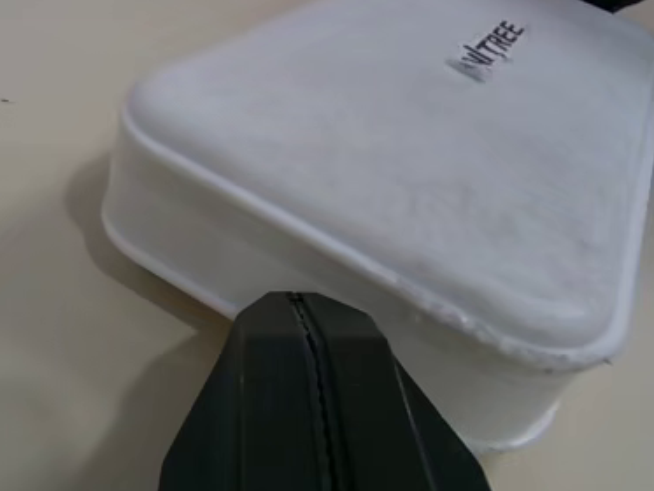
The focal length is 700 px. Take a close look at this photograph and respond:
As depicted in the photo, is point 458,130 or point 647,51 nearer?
point 458,130

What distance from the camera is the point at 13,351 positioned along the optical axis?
0.330ft

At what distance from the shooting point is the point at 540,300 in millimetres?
93

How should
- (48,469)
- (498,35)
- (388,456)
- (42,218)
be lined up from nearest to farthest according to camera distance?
(388,456)
(48,469)
(42,218)
(498,35)

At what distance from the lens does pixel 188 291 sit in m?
0.109

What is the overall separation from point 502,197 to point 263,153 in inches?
1.52

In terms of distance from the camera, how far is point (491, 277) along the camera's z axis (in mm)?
94

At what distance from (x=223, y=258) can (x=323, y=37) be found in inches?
2.41

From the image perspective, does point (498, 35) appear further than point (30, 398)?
Yes

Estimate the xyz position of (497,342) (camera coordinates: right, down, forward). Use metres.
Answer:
(0.021, 0.012, 0.090)

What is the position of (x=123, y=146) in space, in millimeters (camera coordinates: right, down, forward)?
(-31, -15, 103)

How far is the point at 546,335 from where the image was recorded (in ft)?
0.297

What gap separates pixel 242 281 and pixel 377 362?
3.6cm

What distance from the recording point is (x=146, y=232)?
0.107m

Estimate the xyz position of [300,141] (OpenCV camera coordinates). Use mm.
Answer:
(-4, -16, 106)

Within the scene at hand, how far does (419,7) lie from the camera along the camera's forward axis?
0.176 meters

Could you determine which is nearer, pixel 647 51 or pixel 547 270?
pixel 547 270

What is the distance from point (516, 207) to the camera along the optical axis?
0.111 m

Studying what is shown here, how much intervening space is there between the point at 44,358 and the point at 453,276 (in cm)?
6.1

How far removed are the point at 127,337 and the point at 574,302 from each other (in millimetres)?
67

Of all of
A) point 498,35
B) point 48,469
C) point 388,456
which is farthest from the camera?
point 498,35

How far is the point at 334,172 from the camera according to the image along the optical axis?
0.102 m

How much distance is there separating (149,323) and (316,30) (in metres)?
0.071
